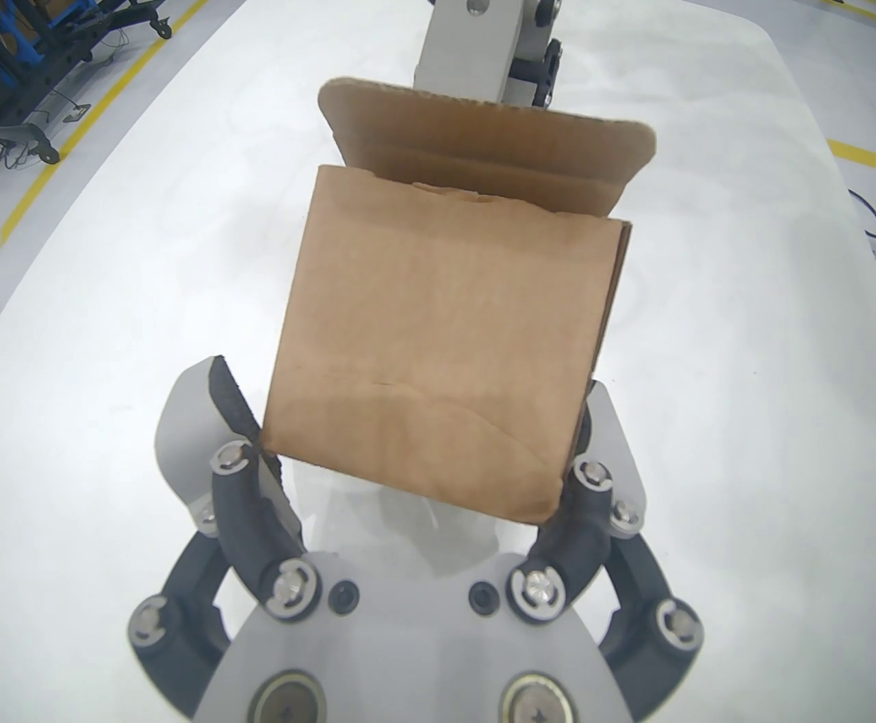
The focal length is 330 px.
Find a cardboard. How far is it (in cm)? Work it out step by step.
Location: (457, 272)
Edge pixels: (295, 274), (604, 326)
Span in the image = √((604 - 295)² + (326 - 274)²) = 313 px
Real span ≈ 8.3 cm
Depth = focal length · real span / span in the image = 330 · 8.3 / 313 = 8.8 cm
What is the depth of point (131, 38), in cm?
160.8
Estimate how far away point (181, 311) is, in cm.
19.3
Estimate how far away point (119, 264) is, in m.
0.208
